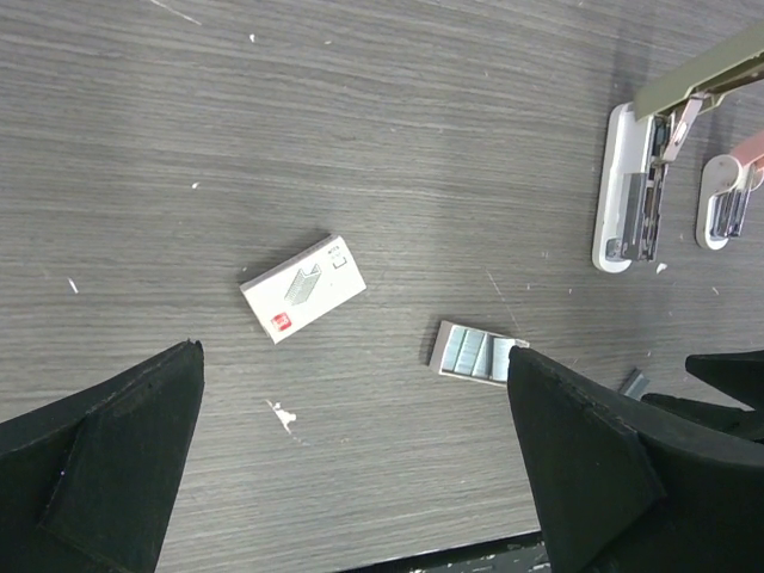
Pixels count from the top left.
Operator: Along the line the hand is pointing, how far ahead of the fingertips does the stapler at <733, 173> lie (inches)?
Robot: 7.7 in
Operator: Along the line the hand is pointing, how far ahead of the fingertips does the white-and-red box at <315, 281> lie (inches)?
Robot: 3.2 in
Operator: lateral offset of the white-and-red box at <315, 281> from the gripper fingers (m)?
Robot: 0.020 m left
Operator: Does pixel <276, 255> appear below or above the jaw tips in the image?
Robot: above
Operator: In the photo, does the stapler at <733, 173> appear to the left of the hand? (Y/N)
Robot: N
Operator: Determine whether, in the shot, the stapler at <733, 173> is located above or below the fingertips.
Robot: above
